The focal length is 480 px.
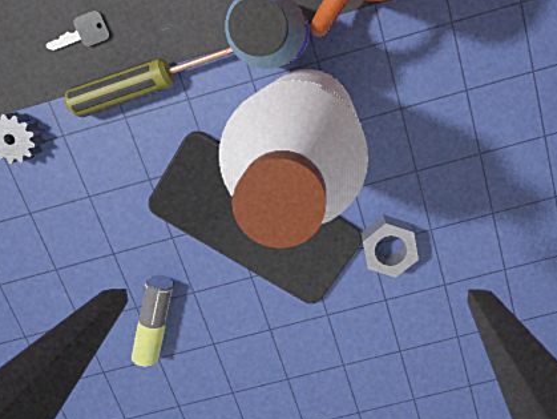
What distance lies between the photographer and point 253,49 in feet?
0.813

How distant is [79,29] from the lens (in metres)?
0.348

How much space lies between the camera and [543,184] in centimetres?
35.1

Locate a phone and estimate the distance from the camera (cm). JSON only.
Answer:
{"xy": [213, 225], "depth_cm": 38.0}

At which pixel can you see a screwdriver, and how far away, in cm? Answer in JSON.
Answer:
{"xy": [128, 84], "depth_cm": 33.9}

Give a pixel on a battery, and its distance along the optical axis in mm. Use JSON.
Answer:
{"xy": [152, 319], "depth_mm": 398}

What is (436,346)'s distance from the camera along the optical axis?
0.405m

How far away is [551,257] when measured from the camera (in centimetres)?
36.9

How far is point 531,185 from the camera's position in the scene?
0.352 m

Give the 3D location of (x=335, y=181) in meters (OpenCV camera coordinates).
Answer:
(0.022, -0.011, 0.186)

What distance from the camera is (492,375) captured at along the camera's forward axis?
0.409 m

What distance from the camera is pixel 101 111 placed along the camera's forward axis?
355mm

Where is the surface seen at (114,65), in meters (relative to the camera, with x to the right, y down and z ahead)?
(-0.117, -0.104, 0.357)

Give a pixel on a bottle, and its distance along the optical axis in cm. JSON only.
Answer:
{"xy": [287, 178], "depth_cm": 15.3}

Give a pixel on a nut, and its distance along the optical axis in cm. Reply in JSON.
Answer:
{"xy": [390, 260], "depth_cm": 37.3}

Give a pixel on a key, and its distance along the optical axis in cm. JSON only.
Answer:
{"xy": [85, 31], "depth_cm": 34.8}
